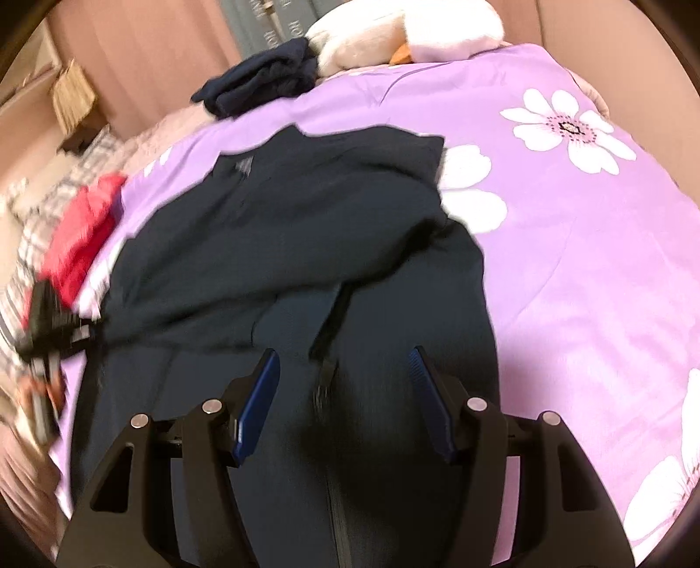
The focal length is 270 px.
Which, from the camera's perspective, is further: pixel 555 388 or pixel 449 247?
pixel 449 247

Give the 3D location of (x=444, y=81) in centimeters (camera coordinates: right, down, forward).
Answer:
(18.3, -38.1, 37.6)

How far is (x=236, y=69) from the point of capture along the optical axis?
414 millimetres

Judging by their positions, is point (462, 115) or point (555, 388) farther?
point (462, 115)

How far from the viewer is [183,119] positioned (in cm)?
83.4

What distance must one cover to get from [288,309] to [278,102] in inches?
19.55

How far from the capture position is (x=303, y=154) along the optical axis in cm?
35.3

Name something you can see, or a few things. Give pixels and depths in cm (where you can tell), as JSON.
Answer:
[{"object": "red garment", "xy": [83, 227]}, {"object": "purple bedspread", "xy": [568, 261], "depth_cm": 16.1}, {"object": "white plush toy", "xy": [393, 34]}, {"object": "folded dark knit", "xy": [262, 91], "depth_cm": 43.7}]

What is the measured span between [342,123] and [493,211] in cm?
32.5

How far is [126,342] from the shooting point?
9.99 inches

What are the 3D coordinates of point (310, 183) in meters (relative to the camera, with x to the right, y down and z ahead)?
(-0.041, -0.114, 0.288)

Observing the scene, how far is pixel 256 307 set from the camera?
19.1 cm

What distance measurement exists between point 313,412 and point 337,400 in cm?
1.7

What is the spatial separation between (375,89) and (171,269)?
0.458m

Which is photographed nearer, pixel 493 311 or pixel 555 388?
pixel 555 388

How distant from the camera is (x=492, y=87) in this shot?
350mm

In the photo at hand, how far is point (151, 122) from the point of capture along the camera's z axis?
1.029 meters

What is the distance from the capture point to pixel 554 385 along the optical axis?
0.121 m
